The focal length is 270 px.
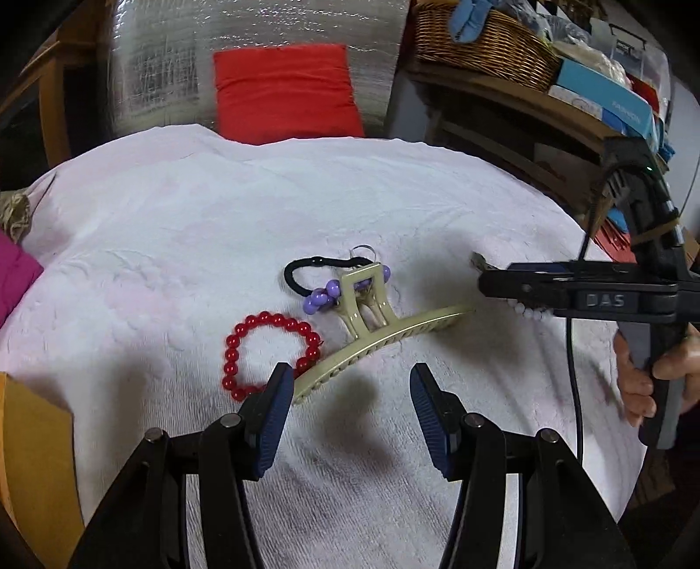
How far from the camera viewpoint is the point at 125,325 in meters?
0.15

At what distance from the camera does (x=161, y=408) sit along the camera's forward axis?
0.12 metres

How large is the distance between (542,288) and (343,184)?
0.869ft

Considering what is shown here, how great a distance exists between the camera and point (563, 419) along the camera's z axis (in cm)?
13.4

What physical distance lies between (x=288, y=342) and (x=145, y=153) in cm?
43.2

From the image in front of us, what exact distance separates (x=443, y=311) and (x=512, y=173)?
2.848ft

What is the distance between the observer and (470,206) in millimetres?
323

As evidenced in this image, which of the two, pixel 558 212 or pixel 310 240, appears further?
pixel 558 212

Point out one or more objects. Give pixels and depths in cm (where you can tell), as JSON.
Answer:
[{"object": "red bead bracelet", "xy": [271, 350]}, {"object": "red cushion", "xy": [285, 92], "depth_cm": 53.7}, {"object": "wicker basket", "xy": [481, 44]}, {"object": "orange box", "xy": [31, 447]}]

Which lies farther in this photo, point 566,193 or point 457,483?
point 566,193

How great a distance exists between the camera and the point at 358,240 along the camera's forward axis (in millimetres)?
223

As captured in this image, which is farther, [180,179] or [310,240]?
[180,179]

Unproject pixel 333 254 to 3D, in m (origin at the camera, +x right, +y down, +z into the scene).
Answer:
(-0.013, -0.037, 0.210)

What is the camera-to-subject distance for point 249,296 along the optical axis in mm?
181

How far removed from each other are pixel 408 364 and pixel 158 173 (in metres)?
0.43

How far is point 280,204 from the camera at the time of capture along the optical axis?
0.885 feet

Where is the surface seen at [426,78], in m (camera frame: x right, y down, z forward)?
(0.266, -0.768, 0.663)

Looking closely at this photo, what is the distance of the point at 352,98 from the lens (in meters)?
0.63
